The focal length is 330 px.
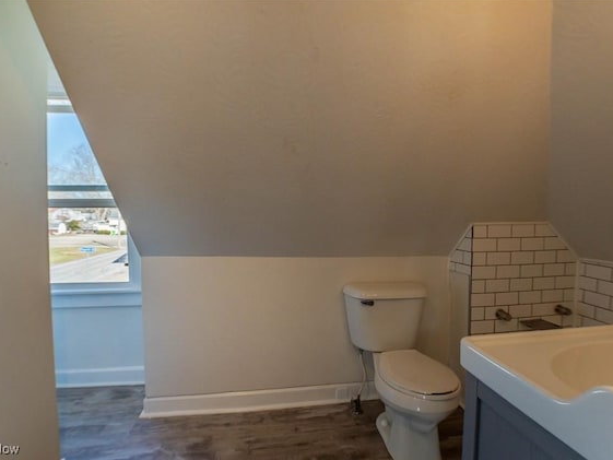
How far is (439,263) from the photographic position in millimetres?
2092

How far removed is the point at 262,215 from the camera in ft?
5.57

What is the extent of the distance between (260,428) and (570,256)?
6.46 ft

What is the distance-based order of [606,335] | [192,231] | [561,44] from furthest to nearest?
[192,231] > [561,44] > [606,335]

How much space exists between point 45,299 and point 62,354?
4.41 ft

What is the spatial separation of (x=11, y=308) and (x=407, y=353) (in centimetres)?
172

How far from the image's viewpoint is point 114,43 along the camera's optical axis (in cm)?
106

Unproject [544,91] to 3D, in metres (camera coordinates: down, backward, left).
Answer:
(-0.54, -1.28, -0.92)

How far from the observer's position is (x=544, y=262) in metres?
1.87

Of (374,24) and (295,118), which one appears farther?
(295,118)

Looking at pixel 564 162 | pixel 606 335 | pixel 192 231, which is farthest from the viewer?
pixel 192 231

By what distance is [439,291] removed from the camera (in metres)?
2.11

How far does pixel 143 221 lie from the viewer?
1.70 metres

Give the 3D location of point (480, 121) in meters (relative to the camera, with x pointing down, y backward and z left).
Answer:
(-0.44, -1.35, -0.70)

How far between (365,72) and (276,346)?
158 centimetres

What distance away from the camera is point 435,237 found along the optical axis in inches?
76.3

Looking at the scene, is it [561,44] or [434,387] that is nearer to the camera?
[561,44]

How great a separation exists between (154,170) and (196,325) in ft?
3.15

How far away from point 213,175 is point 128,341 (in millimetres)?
1583

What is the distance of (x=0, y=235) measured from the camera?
3.49ft

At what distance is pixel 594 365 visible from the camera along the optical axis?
2.82 ft

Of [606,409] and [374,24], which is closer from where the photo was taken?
[606,409]

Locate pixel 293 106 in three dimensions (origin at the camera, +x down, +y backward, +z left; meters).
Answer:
(-0.46, -1.24, 0.05)
